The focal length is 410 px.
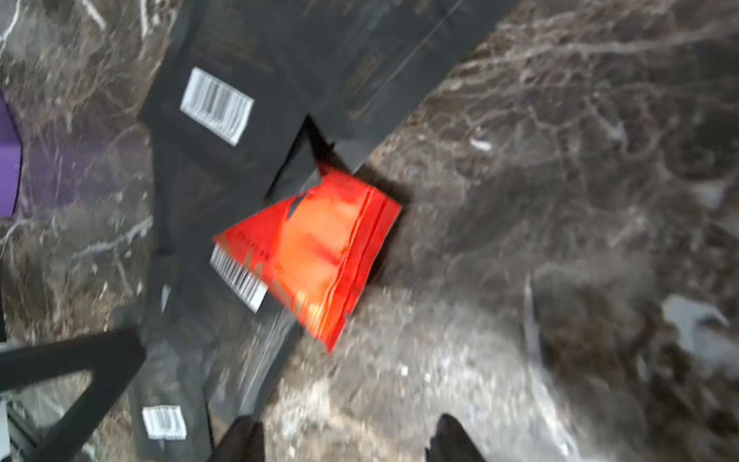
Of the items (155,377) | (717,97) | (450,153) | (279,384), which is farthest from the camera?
(155,377)

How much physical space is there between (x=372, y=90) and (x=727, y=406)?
0.10m

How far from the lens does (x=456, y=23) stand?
3.97 inches

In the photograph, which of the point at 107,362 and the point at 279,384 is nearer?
the point at 107,362

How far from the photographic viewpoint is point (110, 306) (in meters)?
0.28

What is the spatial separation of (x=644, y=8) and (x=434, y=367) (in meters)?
0.10

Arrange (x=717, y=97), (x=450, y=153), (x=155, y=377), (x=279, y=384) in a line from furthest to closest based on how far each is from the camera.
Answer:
(x=155, y=377)
(x=279, y=384)
(x=450, y=153)
(x=717, y=97)

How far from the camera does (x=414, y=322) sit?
0.444 ft

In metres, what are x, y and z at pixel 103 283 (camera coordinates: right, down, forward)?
(-0.188, 0.034, 0.279)

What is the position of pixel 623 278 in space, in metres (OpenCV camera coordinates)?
(0.058, 0.010, 0.101)

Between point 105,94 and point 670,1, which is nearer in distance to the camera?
point 670,1

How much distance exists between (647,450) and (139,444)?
265mm

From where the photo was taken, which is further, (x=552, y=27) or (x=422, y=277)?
(x=422, y=277)

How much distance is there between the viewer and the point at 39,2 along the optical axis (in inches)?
11.70

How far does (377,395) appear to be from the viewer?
5.82 inches

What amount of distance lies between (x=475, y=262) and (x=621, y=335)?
3.7 cm

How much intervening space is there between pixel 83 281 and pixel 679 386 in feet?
1.16

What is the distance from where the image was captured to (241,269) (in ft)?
0.57

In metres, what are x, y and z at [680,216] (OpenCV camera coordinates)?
(0.066, -0.003, 0.093)

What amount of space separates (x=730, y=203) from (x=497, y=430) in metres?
0.08

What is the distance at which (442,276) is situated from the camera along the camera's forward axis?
5.02 inches

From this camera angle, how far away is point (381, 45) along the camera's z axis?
0.367 ft

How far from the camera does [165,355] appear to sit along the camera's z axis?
0.22 metres
